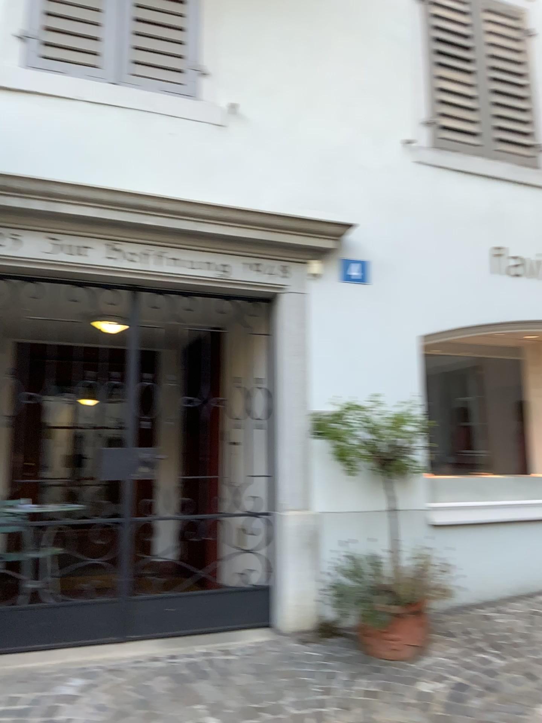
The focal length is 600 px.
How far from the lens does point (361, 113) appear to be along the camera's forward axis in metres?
4.03

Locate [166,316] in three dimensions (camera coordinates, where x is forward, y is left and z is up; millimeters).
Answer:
(4391, 751, 272)

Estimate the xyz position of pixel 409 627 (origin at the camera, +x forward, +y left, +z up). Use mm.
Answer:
(2975, -687, -1346)

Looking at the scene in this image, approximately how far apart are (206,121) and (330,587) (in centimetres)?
282

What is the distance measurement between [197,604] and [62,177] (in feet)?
8.10

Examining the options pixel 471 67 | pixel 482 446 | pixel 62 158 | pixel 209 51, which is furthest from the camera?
pixel 471 67

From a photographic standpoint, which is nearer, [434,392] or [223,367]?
[434,392]

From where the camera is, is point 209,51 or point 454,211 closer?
point 209,51

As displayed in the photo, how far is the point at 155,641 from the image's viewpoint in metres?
3.23

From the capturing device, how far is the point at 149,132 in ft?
11.6

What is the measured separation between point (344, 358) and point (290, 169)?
4.03 ft

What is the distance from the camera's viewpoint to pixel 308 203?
377 cm

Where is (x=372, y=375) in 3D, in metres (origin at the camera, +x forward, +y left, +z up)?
(3.72, -0.63, -0.14)

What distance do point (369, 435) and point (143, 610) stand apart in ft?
5.03

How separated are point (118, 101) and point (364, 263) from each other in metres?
1.75

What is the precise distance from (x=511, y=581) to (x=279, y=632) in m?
1.52

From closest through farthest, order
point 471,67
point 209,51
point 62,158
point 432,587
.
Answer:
point 432,587
point 62,158
point 209,51
point 471,67

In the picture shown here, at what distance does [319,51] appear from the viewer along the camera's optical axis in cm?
402

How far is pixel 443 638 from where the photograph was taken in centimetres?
329

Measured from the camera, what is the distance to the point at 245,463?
189 inches

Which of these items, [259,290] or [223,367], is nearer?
[259,290]

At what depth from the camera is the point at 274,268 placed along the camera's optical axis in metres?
3.61

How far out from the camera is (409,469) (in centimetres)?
364
